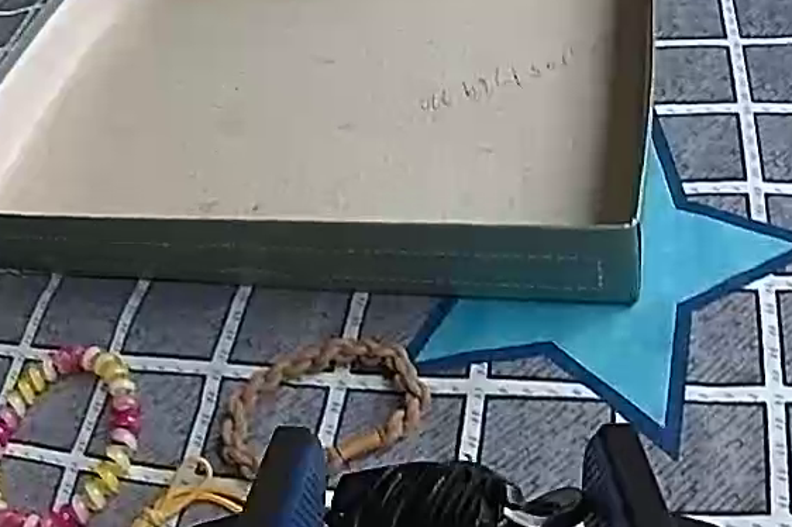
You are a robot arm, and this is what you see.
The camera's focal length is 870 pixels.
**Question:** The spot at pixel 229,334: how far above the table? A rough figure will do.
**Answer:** around 0 cm

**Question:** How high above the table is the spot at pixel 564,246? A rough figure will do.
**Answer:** around 3 cm

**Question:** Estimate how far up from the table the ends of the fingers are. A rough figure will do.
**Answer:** around 10 cm

